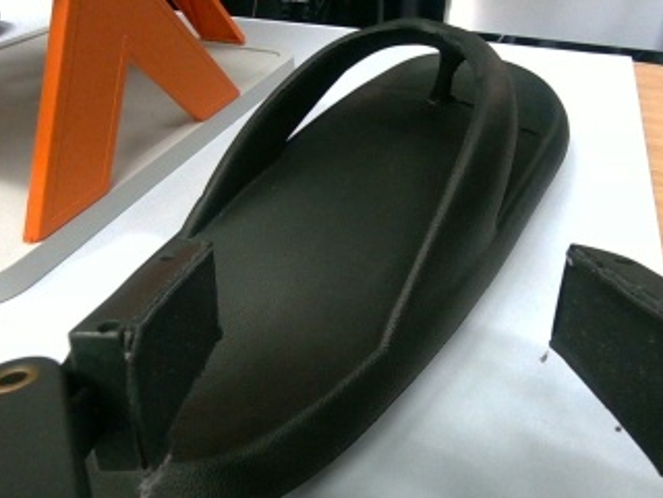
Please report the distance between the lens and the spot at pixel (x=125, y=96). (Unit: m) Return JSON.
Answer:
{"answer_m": 0.280}
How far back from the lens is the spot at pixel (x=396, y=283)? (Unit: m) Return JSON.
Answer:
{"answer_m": 0.148}
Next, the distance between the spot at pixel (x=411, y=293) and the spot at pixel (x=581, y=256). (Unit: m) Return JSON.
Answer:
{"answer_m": 0.049}
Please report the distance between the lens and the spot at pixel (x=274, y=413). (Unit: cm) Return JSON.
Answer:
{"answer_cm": 11.5}
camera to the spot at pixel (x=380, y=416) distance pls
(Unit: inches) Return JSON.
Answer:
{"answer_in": 4.9}
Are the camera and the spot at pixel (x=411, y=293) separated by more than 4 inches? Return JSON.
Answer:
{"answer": true}
